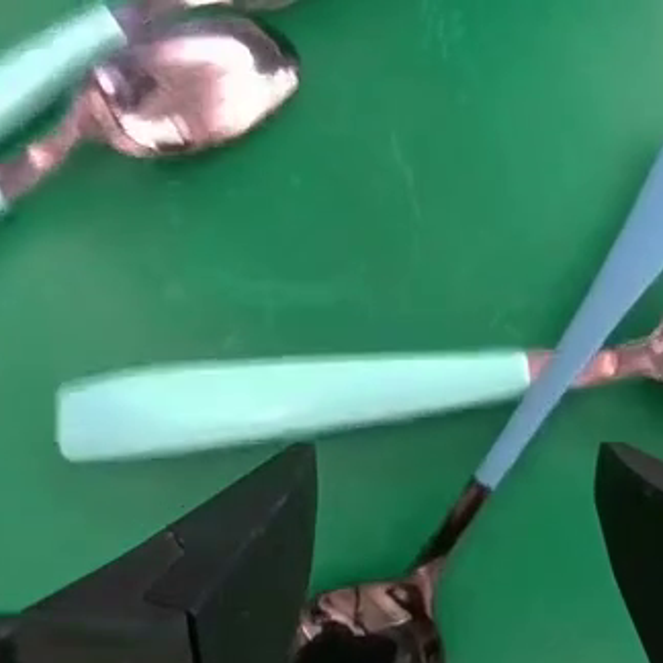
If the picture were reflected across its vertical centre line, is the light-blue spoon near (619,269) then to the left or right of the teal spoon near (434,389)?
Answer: left
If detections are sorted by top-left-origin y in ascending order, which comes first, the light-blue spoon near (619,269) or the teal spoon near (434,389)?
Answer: the light-blue spoon
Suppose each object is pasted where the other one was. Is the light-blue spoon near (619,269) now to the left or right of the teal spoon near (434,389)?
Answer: left
